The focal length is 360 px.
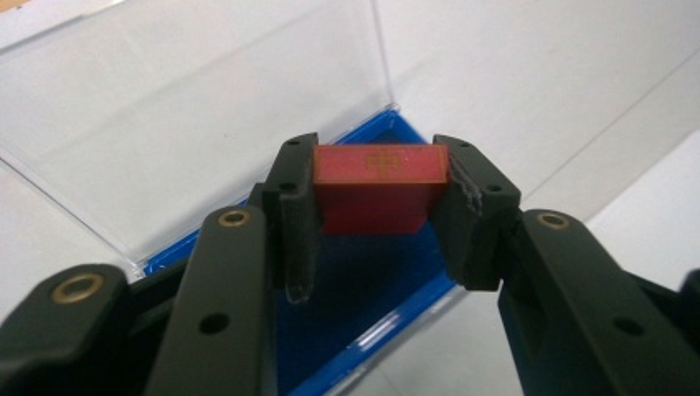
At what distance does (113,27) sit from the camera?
22.5cm

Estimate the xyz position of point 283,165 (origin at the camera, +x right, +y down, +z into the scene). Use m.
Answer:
(-0.017, -0.008, 0.091)

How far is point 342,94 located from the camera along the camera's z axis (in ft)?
0.657

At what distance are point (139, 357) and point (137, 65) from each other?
20.3cm

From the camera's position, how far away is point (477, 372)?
14.1 centimetres

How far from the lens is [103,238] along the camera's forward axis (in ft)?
0.546

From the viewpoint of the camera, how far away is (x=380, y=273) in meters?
0.144

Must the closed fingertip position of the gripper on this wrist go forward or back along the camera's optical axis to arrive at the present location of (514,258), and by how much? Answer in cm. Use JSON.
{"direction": "back", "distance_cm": 2.9}

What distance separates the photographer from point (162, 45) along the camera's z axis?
0.714ft

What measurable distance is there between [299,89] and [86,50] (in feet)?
0.447

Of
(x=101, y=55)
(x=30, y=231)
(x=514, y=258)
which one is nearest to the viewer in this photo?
(x=514, y=258)

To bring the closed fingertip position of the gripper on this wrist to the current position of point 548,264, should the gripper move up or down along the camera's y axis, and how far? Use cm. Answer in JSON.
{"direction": "down", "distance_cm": 1.7}

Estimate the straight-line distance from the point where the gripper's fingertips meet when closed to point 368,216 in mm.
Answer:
11

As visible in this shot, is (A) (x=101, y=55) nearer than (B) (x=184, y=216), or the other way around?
(B) (x=184, y=216)

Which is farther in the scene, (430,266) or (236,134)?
(236,134)

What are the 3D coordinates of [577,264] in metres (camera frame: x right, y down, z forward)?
(0.041, 0.012, 0.065)

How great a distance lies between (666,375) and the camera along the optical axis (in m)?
0.046

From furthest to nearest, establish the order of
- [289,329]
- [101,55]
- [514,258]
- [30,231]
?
[101,55]
[30,231]
[289,329]
[514,258]

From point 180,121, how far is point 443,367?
0.177 meters

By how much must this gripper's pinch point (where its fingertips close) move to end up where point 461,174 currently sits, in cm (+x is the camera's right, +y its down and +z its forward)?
(2.4, -0.2, -1.6)

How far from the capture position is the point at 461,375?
140 mm

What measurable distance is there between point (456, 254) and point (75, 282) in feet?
0.265

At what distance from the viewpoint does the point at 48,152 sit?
0.186 metres

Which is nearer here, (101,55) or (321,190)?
(321,190)

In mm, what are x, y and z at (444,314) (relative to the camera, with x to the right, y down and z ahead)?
(40, 49, 150)

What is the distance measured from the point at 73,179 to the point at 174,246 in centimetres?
8.2
